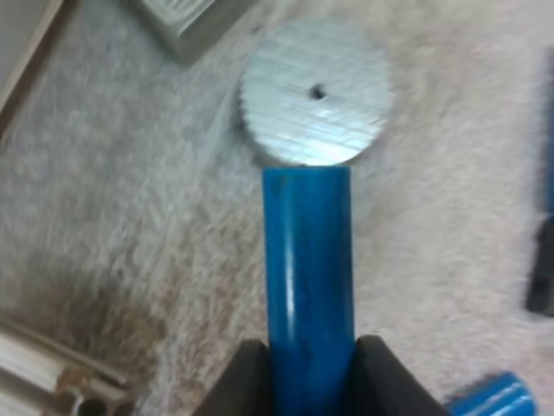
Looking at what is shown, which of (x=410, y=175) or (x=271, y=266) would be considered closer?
(x=271, y=266)

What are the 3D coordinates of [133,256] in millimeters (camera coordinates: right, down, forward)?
(-57, 15, 195)

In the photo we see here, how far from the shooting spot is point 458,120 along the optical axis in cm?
20.4

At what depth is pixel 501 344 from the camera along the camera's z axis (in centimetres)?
20.2

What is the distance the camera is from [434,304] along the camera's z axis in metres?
0.201

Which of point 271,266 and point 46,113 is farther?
point 46,113

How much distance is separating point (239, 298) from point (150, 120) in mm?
75

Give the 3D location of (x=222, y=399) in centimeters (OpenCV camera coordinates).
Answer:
(-0.9, 2.5, 7.2)

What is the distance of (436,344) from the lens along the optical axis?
200mm

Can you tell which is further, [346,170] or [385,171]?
[385,171]

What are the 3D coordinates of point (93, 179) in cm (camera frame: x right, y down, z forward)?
(-7.2, -1.4, 19.6)

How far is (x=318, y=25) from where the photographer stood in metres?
0.174

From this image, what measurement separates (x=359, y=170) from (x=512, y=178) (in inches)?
2.33

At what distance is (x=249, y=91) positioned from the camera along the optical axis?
0.563ft

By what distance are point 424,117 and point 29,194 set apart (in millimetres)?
150

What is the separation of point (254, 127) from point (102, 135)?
0.063 meters

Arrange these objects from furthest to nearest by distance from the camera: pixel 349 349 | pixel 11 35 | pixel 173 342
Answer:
pixel 173 342, pixel 11 35, pixel 349 349

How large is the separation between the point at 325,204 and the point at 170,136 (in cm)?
12.4

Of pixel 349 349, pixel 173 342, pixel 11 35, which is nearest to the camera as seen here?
pixel 349 349

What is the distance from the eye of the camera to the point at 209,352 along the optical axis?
0.640ft

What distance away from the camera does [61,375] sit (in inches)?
6.71

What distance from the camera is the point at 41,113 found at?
0.642 feet

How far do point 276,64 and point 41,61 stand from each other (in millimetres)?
91
